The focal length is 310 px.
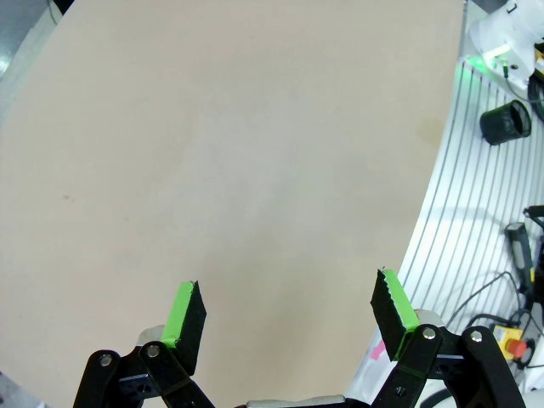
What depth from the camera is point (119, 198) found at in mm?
347

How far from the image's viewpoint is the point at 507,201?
0.572 m

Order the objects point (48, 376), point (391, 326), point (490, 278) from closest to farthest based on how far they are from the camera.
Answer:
1. point (391, 326)
2. point (48, 376)
3. point (490, 278)

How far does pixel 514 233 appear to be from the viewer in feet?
1.763

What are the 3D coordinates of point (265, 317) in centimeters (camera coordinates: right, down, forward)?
(-0.8, 13.3, 36.2)

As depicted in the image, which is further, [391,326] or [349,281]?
[349,281]

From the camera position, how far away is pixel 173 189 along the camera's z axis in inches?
13.99

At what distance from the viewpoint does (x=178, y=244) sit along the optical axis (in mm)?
354

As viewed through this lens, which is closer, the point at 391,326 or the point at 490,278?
the point at 391,326

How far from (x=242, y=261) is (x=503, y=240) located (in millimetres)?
603

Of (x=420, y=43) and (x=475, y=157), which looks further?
(x=475, y=157)

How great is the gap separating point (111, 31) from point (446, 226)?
0.677m

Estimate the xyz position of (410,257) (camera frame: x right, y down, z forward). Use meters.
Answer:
(0.260, 0.092, 0.532)

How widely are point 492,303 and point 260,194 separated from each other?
1.966ft

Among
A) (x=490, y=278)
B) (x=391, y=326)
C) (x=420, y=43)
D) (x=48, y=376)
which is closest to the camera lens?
(x=391, y=326)

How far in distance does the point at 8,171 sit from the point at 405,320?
0.496 metres

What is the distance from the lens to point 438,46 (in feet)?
1.334

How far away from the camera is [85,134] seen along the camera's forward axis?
0.344 metres

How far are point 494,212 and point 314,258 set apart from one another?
1.599ft

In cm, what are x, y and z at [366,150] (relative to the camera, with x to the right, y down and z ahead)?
(12.3, -7.6, 38.4)

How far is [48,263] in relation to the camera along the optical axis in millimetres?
332

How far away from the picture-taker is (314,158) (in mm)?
375

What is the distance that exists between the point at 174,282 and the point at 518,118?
2.321 ft
